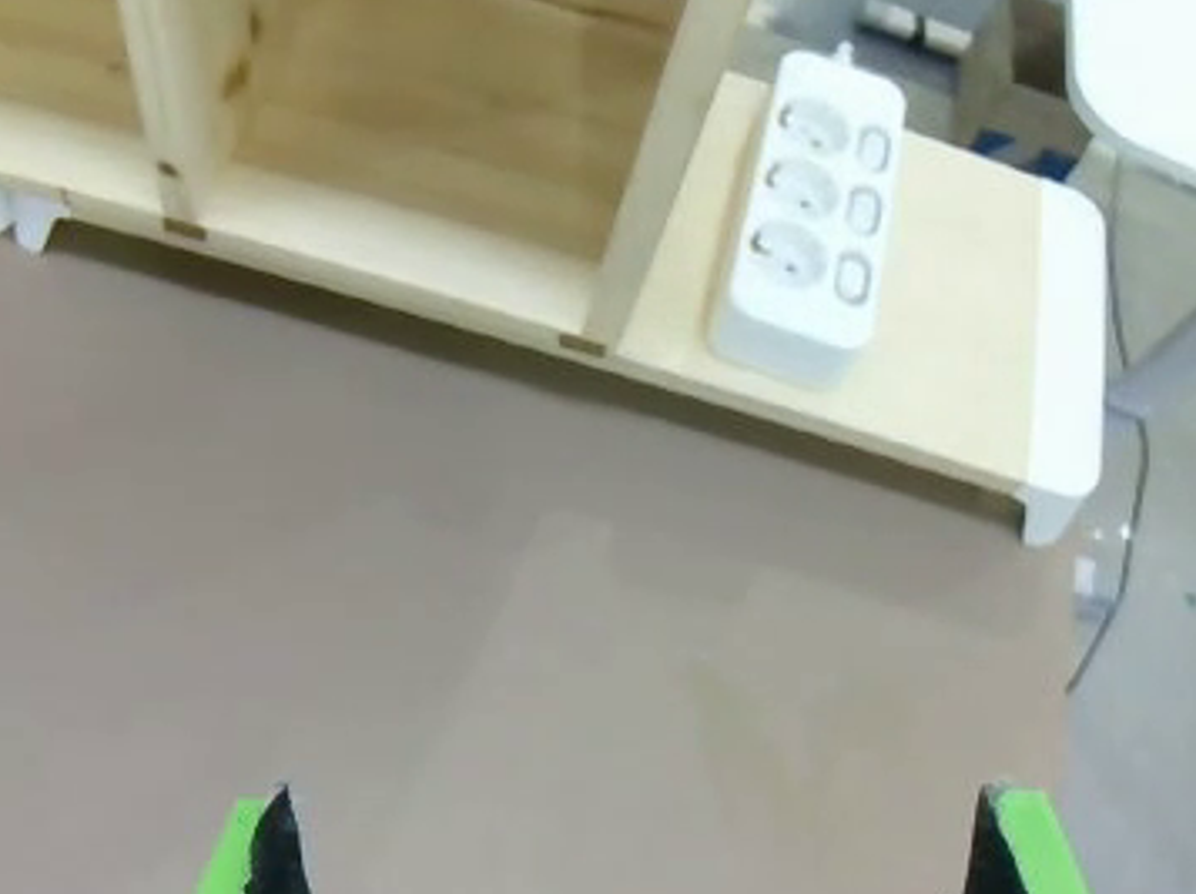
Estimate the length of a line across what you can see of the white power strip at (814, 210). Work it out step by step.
True size ≈ 7.0 cm
Edge pixels: (749, 194), (888, 230)
Apparent size = √((888 - 749)² + (230 - 194)²) = 144 px
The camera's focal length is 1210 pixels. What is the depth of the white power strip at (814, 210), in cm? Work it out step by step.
Depth = focal length · true size / apparent size = 1210 · 7.0 / 144 = 58.8 cm
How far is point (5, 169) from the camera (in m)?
0.51
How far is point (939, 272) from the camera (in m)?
0.61
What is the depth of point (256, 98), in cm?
53.5
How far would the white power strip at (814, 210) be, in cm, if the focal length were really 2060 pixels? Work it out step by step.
Depth = focal length · true size / apparent size = 2060 · 7.0 / 144 = 100.1 cm
